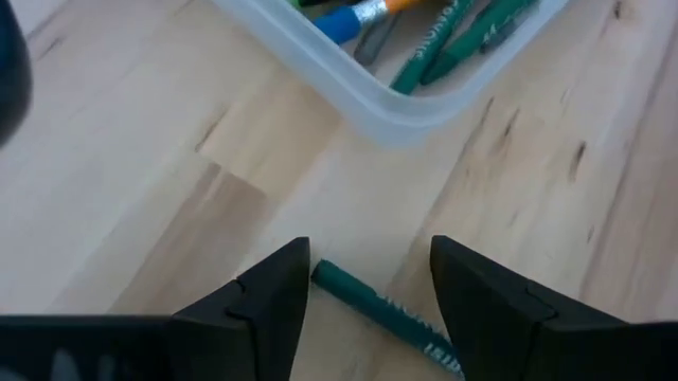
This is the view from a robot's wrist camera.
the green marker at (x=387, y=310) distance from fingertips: 1.8 centimeters
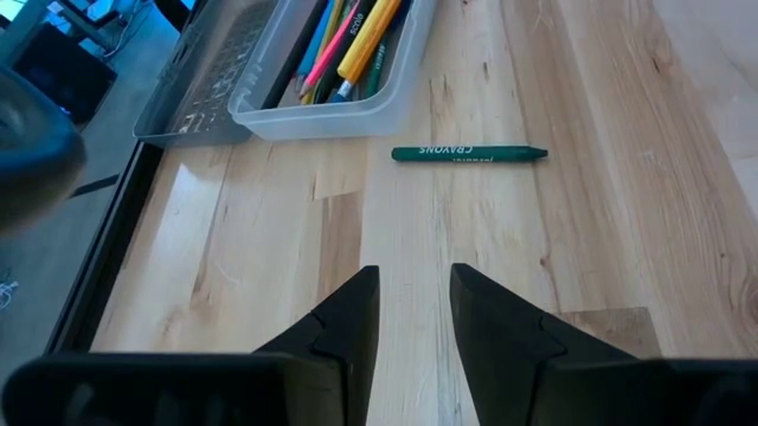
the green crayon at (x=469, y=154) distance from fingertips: 12.4 centimeters
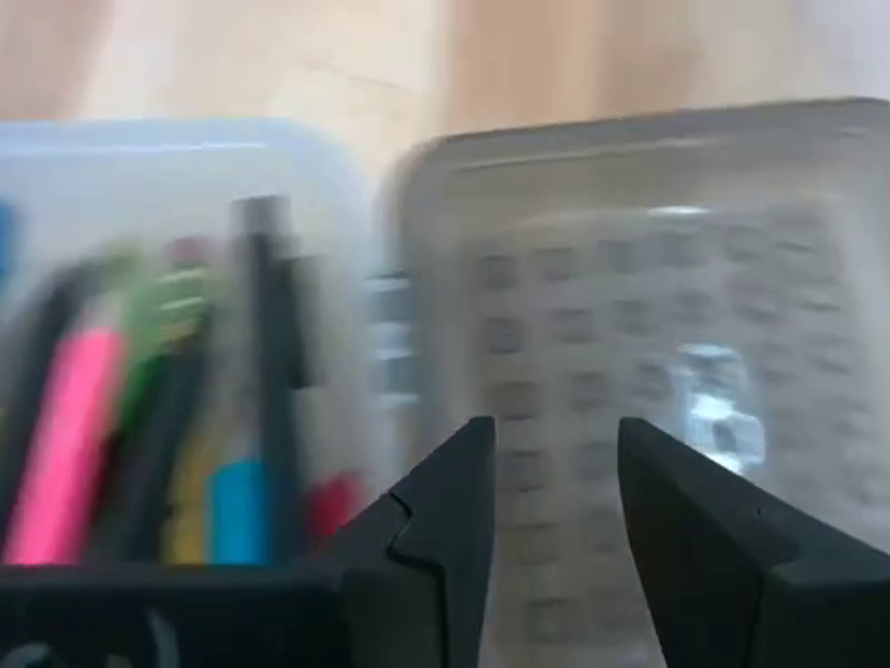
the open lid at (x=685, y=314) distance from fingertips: 7.9 centimeters
